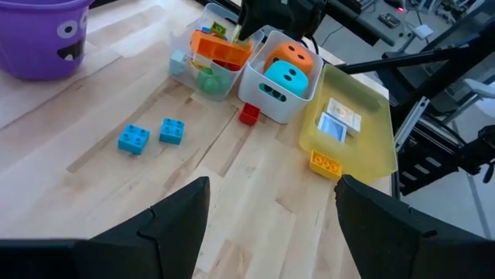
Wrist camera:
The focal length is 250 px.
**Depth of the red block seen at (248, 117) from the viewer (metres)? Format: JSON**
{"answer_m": 0.463}

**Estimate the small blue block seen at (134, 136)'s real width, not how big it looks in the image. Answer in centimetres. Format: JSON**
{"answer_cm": 3.5}

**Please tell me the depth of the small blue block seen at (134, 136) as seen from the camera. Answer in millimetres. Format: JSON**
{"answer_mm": 351}

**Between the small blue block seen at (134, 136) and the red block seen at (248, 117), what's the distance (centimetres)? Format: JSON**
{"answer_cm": 19.8}

